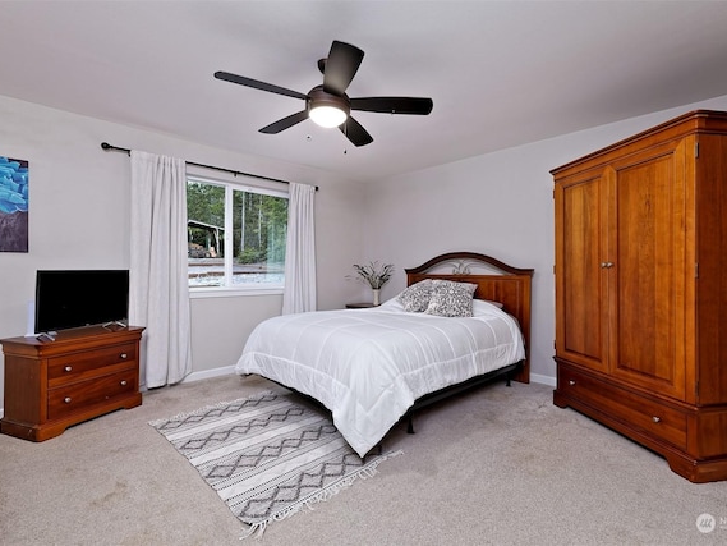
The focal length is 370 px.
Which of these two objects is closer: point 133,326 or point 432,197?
point 133,326

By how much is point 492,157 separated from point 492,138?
1.63 ft

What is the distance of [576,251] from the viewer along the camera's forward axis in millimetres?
2867

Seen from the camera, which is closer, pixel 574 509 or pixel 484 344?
pixel 574 509

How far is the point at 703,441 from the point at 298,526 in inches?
88.3

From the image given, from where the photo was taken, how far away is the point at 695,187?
6.53ft

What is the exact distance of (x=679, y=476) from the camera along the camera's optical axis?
201 centimetres

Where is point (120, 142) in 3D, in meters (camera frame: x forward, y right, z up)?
(3.61, -2.30, 1.24)

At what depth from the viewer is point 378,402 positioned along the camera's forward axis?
225cm

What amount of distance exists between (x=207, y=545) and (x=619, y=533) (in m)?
1.82

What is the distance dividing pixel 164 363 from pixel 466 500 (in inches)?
124

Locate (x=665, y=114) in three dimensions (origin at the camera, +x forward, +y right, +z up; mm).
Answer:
(2984, 2565, 1346)

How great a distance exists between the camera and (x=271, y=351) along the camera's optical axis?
3.07 m

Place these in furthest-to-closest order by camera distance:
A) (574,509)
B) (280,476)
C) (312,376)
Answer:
(312,376)
(280,476)
(574,509)

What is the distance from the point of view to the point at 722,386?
2002 millimetres

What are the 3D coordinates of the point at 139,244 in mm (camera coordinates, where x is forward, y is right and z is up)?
(3638, -2141, 269)

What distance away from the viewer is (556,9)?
1839 millimetres

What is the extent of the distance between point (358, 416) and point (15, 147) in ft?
11.4

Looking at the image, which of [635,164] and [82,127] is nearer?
[635,164]

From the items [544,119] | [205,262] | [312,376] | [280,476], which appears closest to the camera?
[280,476]

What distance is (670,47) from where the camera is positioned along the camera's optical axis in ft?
6.97

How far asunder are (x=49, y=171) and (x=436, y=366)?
3601mm

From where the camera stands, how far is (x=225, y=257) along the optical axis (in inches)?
173
